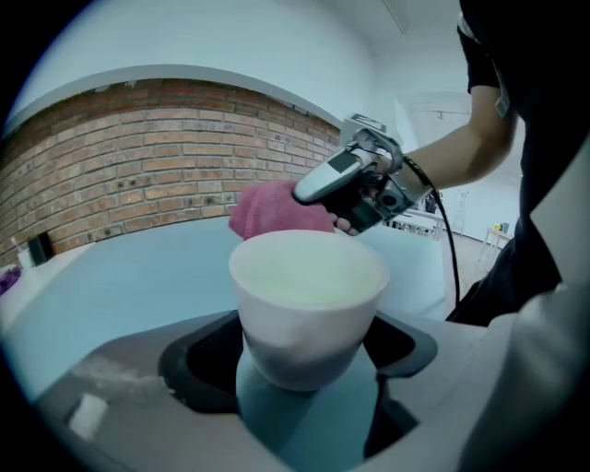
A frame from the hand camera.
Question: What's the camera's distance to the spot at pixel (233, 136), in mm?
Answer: 523 mm

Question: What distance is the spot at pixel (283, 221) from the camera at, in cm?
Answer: 12 cm

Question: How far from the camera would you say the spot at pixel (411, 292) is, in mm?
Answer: 162 mm

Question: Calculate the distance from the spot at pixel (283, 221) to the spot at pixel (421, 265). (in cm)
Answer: 31 cm

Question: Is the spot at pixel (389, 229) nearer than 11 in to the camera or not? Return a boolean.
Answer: false

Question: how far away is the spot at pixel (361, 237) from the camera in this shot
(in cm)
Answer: 40 cm

